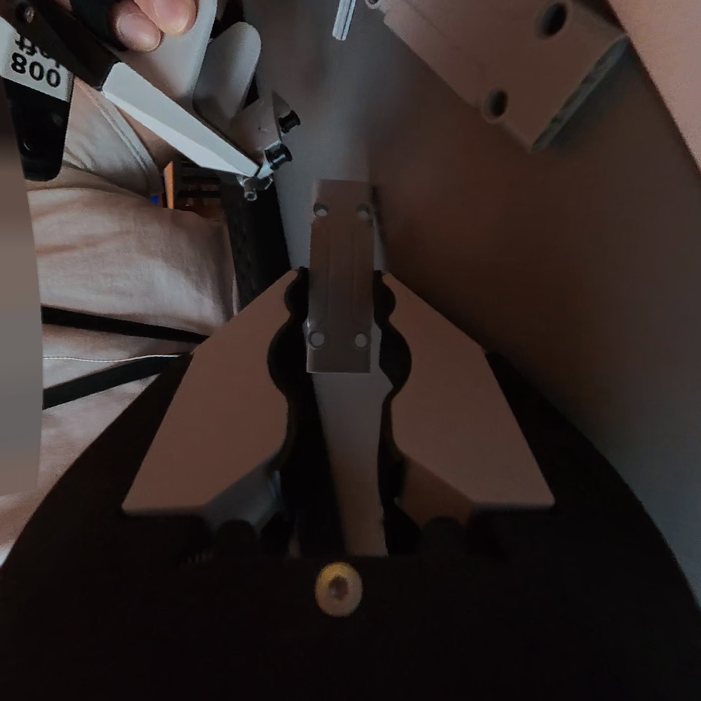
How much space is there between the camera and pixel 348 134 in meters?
0.163

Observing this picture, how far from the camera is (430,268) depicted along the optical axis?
0.128 metres

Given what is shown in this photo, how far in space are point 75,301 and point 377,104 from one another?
31.8cm

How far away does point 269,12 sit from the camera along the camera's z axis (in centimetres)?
23.3

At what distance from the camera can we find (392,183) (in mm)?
140

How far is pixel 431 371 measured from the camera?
0.090m

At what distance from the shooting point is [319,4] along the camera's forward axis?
169mm

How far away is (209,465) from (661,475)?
8.1cm

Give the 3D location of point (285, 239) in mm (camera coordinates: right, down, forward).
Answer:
(-44, -78, 265)

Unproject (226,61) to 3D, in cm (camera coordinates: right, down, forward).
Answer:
(-5.7, -13.4, 17.1)

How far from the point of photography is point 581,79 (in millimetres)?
67

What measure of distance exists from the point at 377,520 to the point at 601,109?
0.574 feet

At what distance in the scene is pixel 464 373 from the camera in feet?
0.296

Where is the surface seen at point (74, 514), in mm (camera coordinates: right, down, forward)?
(-43, 25, 65)

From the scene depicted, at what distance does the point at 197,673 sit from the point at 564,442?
65mm

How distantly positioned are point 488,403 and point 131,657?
67 mm

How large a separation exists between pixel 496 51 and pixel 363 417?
0.488ft

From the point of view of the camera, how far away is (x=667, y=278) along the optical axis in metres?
0.068
